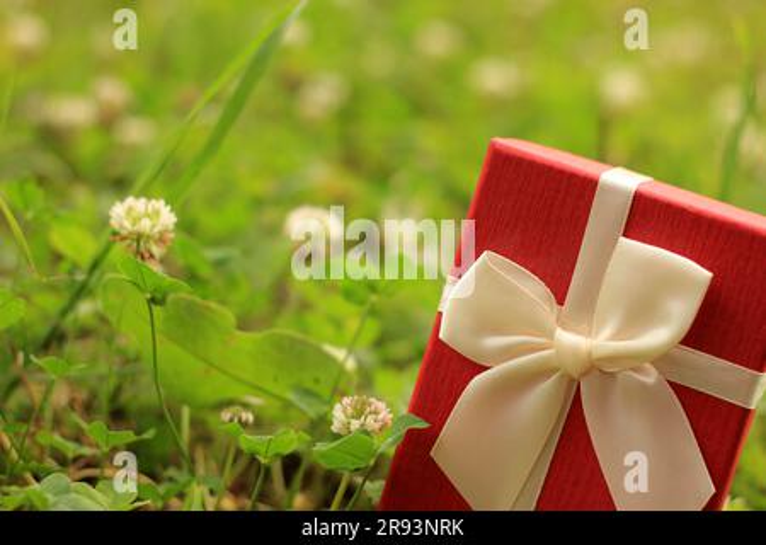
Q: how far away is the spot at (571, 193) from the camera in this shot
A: 0.440 metres
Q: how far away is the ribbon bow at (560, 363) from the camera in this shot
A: 0.437 metres
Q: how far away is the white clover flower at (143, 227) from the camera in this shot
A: 0.465 metres
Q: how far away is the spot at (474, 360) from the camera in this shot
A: 0.450 metres
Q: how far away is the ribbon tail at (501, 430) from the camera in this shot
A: 0.448 metres
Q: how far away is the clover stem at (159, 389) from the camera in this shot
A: 0.458 metres
